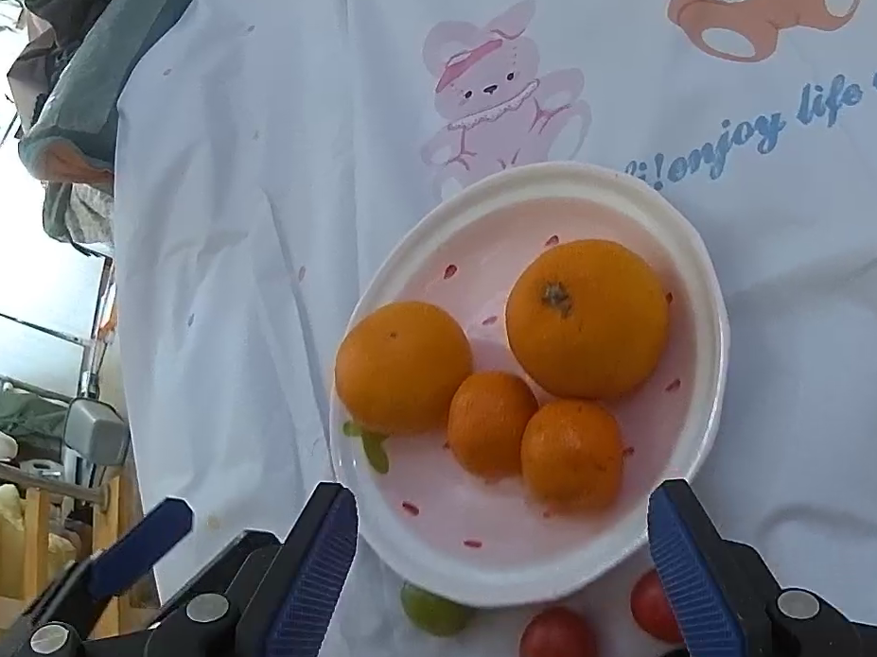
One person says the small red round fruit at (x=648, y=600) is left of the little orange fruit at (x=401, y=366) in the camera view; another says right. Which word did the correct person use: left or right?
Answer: right
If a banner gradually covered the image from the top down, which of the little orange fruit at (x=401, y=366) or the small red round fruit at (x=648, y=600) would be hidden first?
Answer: the little orange fruit
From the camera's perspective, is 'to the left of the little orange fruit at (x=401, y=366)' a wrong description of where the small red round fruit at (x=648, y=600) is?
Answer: yes
